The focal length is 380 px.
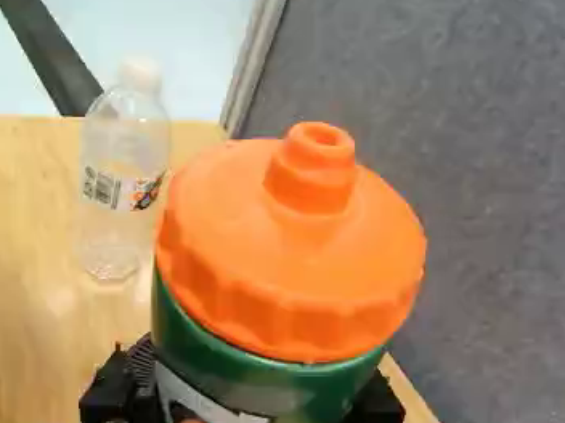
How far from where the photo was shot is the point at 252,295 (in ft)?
0.23

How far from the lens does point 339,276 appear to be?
0.248ft

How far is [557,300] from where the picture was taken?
12.62 inches

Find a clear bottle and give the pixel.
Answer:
(127, 175)

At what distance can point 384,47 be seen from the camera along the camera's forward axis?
43.1 cm

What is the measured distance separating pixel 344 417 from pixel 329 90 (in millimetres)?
431

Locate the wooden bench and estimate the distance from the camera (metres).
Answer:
(28, 287), 0.310 metres

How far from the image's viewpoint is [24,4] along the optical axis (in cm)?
234.8

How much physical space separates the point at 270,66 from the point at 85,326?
428mm

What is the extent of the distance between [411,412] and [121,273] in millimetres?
314

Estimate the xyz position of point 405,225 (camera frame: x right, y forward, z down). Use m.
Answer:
(0.028, 0.092, 0.004)

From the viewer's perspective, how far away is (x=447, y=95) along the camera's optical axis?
0.38 meters

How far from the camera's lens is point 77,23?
93.78 inches

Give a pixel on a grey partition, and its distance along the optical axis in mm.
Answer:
(533, 159), 332 mm

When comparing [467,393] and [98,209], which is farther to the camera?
[467,393]

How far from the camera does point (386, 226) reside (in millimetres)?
88

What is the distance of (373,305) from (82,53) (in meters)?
2.51

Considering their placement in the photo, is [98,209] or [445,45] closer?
[98,209]

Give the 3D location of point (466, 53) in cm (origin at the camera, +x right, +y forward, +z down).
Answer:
(15.4, 36.9, -13.2)

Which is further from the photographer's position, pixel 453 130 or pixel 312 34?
pixel 312 34
